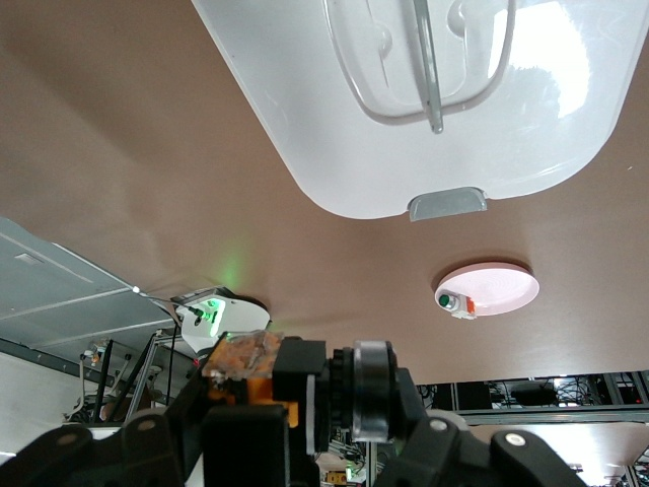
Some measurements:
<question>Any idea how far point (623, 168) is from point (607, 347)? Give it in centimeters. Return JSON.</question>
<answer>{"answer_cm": 64.4}</answer>
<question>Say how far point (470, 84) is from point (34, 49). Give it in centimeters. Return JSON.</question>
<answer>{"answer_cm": 43.7}</answer>
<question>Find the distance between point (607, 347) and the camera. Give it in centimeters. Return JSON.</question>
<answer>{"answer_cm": 93.7}</answer>
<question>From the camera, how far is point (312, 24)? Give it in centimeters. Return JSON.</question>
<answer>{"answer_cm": 22.4}</answer>
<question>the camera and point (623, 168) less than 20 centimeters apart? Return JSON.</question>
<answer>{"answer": false}</answer>
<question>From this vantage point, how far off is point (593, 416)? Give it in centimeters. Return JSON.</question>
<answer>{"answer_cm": 154.6}</answer>
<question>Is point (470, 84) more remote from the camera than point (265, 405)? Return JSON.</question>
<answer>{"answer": true}</answer>
